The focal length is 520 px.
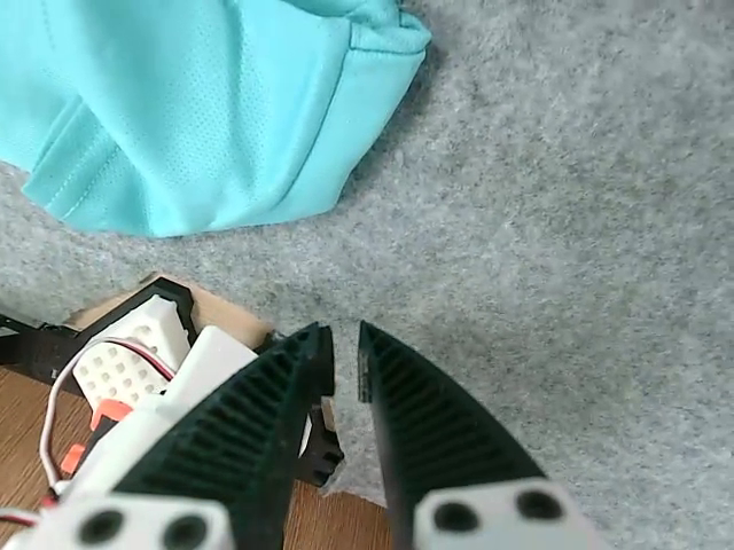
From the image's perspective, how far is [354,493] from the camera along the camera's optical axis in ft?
0.848

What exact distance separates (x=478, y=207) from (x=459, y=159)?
18mm

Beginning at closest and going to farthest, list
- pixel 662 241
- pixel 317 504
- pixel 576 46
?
pixel 576 46
pixel 662 241
pixel 317 504

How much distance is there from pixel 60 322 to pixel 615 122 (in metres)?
0.232

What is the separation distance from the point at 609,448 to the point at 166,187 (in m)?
0.204

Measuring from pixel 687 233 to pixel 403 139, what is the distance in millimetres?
98

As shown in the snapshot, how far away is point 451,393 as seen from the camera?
0.104 m

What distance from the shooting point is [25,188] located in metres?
0.169

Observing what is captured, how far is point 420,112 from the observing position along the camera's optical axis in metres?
0.163

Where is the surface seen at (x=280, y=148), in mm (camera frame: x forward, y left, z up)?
(154, 24, 35)

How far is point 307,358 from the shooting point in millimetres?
121

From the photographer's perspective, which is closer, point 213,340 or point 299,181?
point 299,181

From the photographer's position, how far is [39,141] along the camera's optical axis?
0.181 metres

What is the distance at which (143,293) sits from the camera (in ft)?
0.704

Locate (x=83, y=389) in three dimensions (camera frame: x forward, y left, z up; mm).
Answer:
(226, 120, -52)

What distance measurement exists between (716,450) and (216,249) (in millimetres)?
219

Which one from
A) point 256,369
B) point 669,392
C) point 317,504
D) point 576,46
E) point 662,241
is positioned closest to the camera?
point 256,369

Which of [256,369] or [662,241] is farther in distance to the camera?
[662,241]

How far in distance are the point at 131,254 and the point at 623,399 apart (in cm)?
20.4

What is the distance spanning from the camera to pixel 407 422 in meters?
0.098

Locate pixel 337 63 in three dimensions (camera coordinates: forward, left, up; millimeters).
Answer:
(141, 6, 55)

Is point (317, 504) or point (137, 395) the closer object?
point (137, 395)

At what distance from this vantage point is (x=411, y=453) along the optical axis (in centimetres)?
9.0
